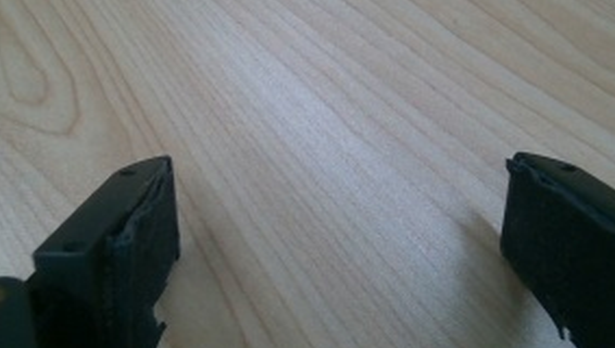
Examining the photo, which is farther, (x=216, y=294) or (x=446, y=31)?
(x=446, y=31)

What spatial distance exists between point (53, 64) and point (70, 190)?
4.1 centimetres

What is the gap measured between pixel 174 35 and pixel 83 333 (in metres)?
0.095

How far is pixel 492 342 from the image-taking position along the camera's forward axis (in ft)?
0.327

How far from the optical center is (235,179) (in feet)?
0.377

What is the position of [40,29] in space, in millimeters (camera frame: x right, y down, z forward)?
(-78, -42, 134)

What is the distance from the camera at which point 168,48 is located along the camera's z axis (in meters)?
0.133

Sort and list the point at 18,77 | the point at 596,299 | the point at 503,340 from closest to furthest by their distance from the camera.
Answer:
the point at 596,299 → the point at 503,340 → the point at 18,77

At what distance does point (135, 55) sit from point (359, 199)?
7.5cm

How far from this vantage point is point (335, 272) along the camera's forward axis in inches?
4.11

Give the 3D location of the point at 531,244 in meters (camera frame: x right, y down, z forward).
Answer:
(0.041, 0.013, 0.087)

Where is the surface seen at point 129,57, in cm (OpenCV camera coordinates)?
(-5.0, -3.3, 13.1)

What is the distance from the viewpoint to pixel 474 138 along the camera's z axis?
121 mm

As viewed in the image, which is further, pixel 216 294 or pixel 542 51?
pixel 542 51

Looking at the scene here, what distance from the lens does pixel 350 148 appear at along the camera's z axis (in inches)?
4.70

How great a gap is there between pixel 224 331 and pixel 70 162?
0.187ft

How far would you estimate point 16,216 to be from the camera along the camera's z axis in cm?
10.8

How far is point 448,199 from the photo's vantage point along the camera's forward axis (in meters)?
0.113

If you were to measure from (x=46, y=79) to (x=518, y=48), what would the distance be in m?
0.132

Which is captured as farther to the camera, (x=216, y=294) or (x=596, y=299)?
(x=216, y=294)

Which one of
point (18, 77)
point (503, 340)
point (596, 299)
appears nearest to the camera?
point (596, 299)

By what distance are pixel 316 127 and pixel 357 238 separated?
3.2cm

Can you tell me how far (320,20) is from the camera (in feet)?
0.458
